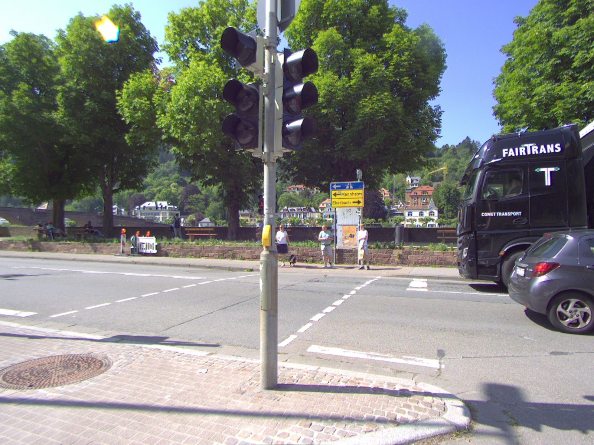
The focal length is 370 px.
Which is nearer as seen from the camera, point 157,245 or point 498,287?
point 498,287

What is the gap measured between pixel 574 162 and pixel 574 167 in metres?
0.15

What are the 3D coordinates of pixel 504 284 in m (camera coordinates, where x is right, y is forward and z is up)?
(3.18, 5.66, -0.92)

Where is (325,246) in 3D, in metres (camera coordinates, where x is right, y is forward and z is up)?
(1.18, 15.54, -0.96)

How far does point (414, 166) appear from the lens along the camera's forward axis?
18.9m

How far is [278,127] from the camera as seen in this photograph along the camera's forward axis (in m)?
3.18

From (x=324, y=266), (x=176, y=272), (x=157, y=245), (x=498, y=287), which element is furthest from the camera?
(x=157, y=245)

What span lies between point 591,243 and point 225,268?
11.6 m

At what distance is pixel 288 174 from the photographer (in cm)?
2217

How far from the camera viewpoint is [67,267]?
1297 centimetres

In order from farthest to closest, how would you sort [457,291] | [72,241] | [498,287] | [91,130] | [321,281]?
[91,130]
[72,241]
[321,281]
[457,291]
[498,287]

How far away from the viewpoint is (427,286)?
31.5 ft

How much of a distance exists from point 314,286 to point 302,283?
3.21ft

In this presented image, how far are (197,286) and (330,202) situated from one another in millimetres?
8954

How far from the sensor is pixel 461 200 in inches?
389

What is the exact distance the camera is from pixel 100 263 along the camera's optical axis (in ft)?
49.2

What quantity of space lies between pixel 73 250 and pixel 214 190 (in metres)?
9.31

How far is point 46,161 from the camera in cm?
2802

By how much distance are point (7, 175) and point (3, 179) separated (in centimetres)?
82

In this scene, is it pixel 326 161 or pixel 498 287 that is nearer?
pixel 498 287

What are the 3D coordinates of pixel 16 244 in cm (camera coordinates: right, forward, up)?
(-1869, 2401, -138)

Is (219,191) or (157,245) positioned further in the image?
(219,191)

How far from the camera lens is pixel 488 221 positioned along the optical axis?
30.4ft
